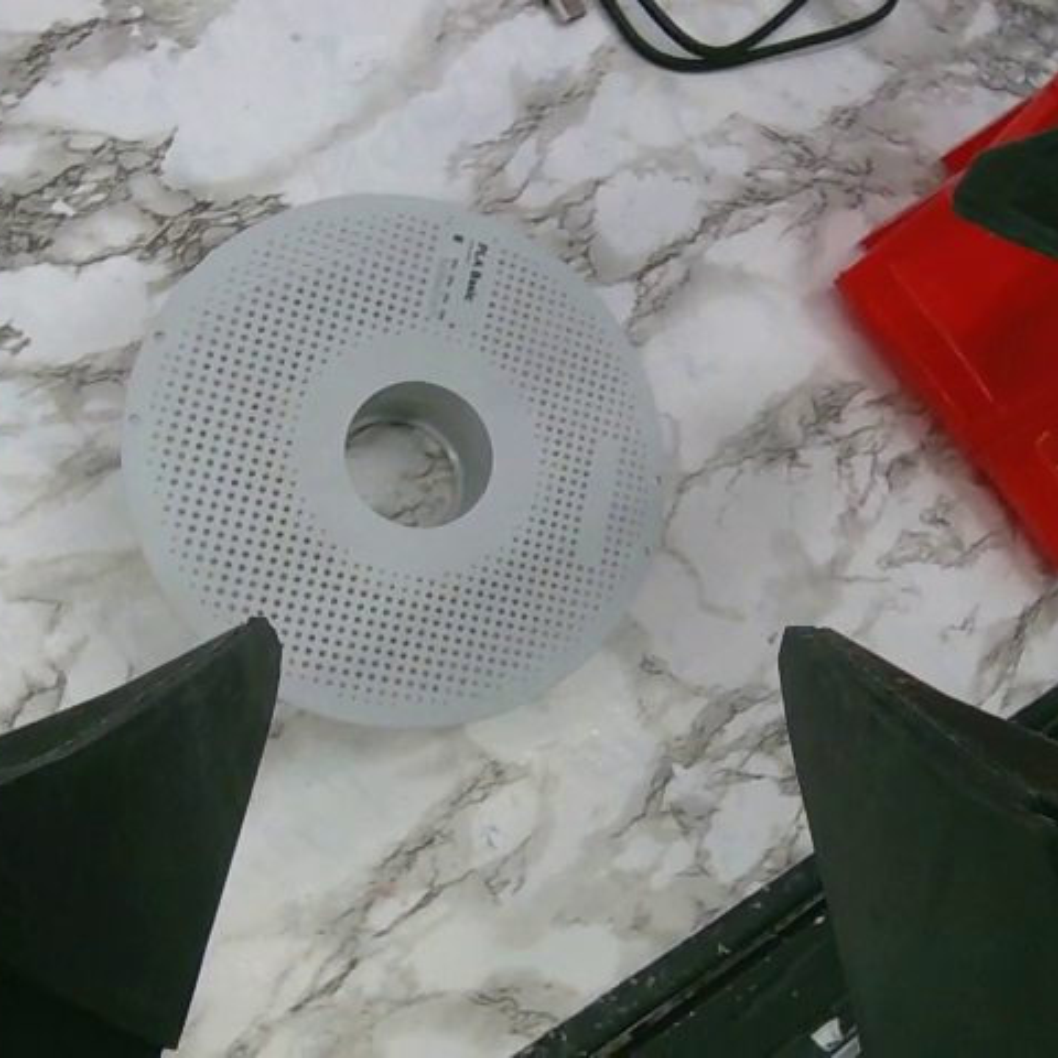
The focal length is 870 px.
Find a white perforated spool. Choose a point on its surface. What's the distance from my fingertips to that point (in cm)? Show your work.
Where the fingertips would meet: pixel (535, 648), depth ≈ 14.9 cm
White perforated spool: pixel (338, 303), depth ≈ 31.3 cm
Ahead = object depth − fingertip depth = 31.3 − 14.9 = 16.4 cm
Right of the fingertips ≈ -7.9 cm
Down from the fingertips ≈ -10.5 cm
Distance = √(ahead² + right² + down²) = √(16.4² + (-7.9)² + (-10.5)²) = 21.0 cm
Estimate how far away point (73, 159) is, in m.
0.349
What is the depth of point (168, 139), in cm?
36.3
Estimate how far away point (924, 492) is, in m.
0.489
